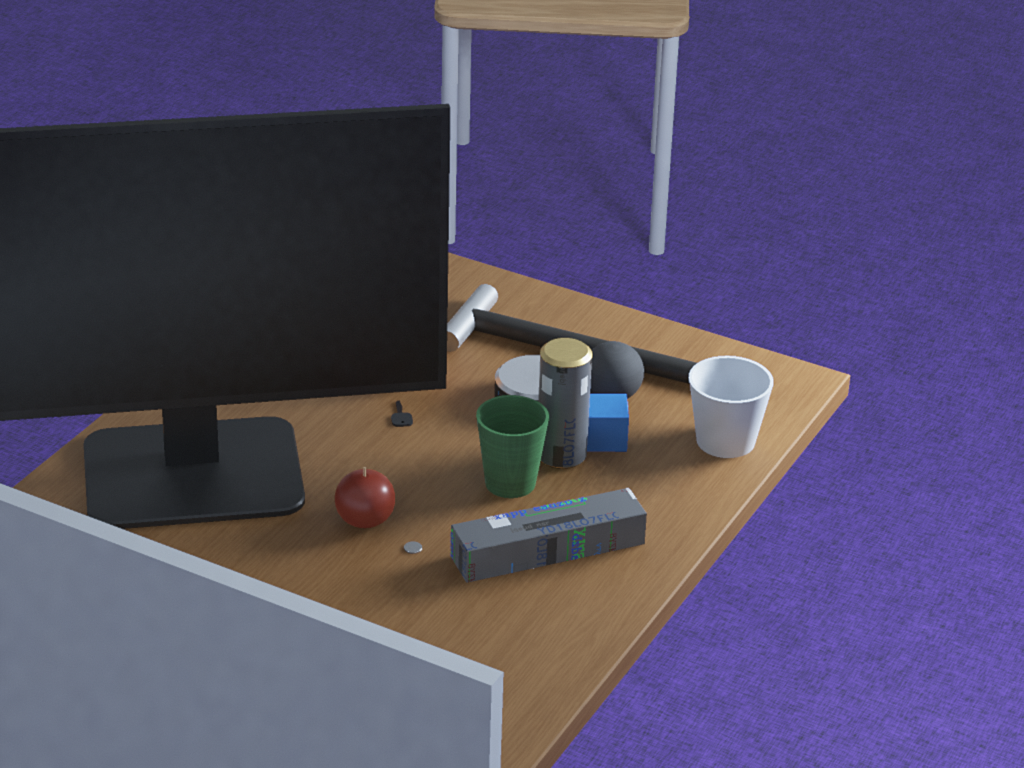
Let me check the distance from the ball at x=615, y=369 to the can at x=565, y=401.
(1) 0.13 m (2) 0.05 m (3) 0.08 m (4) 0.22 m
1
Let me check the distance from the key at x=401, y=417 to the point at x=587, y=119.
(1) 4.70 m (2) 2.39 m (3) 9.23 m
2
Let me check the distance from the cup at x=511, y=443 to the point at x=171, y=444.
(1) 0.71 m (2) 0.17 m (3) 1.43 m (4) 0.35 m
4
